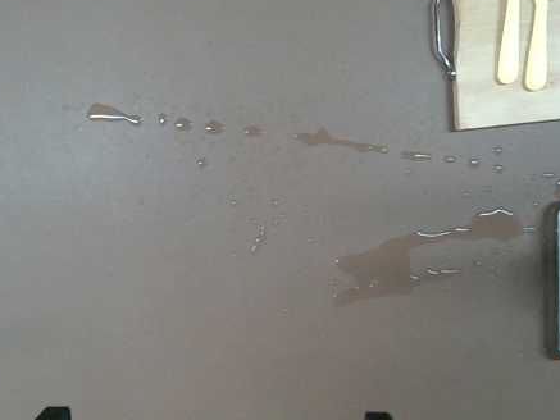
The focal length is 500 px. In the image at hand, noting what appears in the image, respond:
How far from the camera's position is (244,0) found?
58.5cm

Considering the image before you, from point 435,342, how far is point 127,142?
0.46 metres

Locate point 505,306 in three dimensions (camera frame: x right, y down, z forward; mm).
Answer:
(284, 123, 634)

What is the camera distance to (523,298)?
0.63 meters

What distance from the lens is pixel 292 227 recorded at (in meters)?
0.61

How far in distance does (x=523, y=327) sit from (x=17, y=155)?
66.5cm

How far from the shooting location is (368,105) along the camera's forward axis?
1.977 ft

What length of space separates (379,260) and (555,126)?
25.9 cm

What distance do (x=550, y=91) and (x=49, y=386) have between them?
0.71 metres

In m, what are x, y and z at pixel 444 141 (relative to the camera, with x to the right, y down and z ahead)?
(0.194, -0.080, 0.611)

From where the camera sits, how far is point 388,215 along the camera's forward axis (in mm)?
616

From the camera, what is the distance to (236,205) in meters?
0.61

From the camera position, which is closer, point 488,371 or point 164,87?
point 164,87

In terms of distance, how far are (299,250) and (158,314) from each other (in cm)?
19.5

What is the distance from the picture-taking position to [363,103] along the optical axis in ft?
1.98

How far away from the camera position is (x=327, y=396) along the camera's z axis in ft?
2.08

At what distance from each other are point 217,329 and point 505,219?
1.251 feet

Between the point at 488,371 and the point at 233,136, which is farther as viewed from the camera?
the point at 488,371

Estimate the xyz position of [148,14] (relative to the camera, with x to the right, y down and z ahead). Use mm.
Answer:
(-153, -224, 581)

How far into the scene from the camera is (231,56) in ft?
1.94
